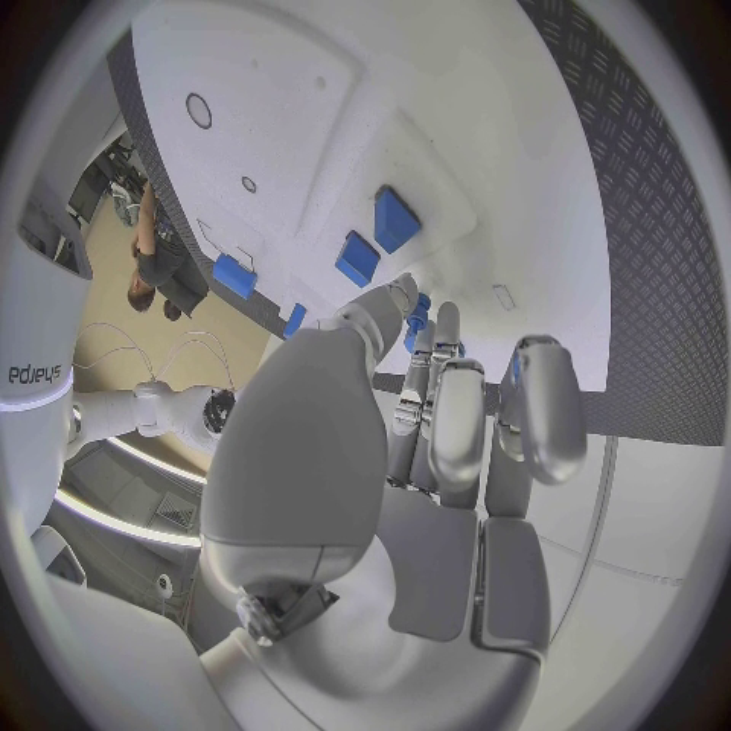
Query: Which of the point at column 428, row 172 and the point at column 329, row 306 is at the greater distance from the camera? Tell me briefly.
Result: Looks like the point at column 329, row 306.
Query: How far does the point at column 337, row 162 lie from the point of view of this shot (cm)? Tell me briefly.
Result: Depth: 7.8 centimeters.
Query: Tell me which of the point at column 267, row 252 and the point at column 392, row 148 sits nearer to the lens. Tell me briefly.
Result: the point at column 392, row 148
Query: Give an estimate of the distance between the point at column 428, row 172 and the point at column 329, row 306. I need it in cm. Answer in a sentence.
Result: It's about 16.9 centimeters.
Query: What's the camera depth reading for the point at column 337, row 175 (cm)? Tell me briefly.
Result: 8.5 centimeters.
Query: Work out how far the point at column 396, row 171 is from the camera's viewpoint. I need it in cm. Answer in a sentence.
Result: Its depth is about 7.1 centimeters.
Query: If you stretched a string from the point at column 396, row 171 straight to the point at column 267, row 252, how long would it be (cm)? Answer in a sentence.
Result: It's about 16.8 centimeters.
